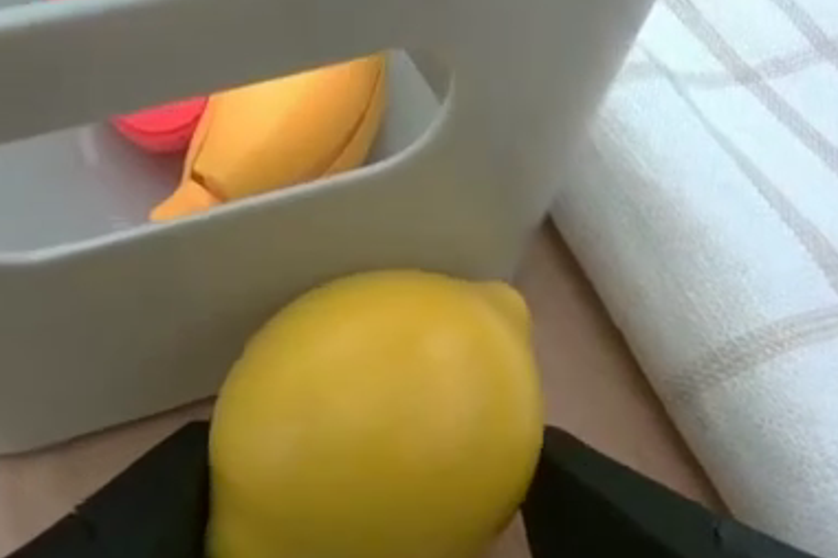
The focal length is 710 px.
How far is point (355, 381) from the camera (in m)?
0.079
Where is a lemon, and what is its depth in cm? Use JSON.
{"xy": [381, 407], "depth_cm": 7.8}
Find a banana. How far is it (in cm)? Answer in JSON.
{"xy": [287, 128], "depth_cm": 12.1}
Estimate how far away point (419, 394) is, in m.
0.079
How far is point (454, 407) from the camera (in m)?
0.079
